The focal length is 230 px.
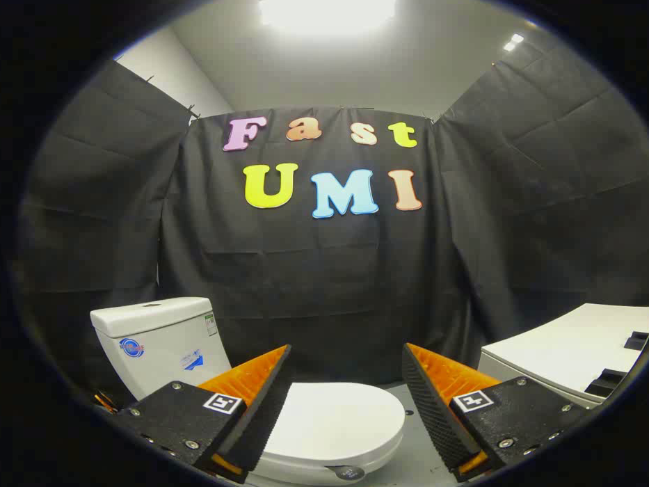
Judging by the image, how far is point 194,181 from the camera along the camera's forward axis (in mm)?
1174

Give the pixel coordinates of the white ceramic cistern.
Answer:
[158,341]

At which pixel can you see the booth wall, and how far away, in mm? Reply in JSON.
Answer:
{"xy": [333, 285], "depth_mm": 1144}

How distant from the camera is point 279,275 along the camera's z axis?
1.143m

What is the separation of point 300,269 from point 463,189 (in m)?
1.028

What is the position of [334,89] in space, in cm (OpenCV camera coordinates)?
(4.2, -210.8, 212.0)

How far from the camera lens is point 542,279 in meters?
0.532

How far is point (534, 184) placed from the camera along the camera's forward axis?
1.946 feet

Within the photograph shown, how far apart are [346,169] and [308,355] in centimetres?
124.5

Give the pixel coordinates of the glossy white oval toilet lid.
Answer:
(335, 420)

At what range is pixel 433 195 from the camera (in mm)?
1275

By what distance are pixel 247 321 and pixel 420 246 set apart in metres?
1.050

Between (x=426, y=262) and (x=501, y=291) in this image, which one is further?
(x=426, y=262)

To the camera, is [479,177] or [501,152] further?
[479,177]

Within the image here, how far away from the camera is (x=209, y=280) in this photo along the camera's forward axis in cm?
109.1

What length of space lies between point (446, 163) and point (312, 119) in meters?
1.029

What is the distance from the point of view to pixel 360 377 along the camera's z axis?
102.9 cm

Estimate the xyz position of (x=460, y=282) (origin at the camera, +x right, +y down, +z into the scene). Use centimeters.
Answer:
(71.3, 23.6, 103.9)

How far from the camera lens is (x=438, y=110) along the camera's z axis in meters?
1.979

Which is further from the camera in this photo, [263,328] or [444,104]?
[444,104]
